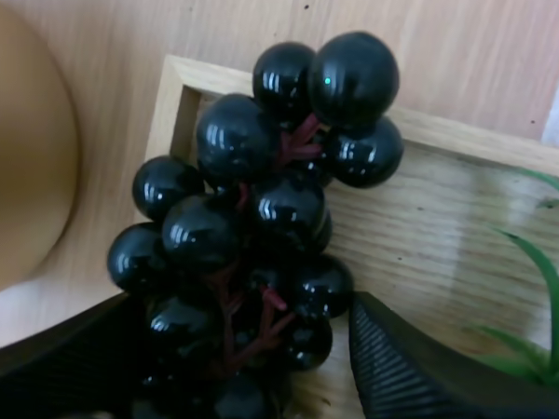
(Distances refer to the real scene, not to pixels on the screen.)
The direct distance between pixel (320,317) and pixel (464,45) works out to 101mm.
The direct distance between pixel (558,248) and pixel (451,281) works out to 35mm.
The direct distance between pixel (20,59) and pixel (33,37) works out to 23mm.
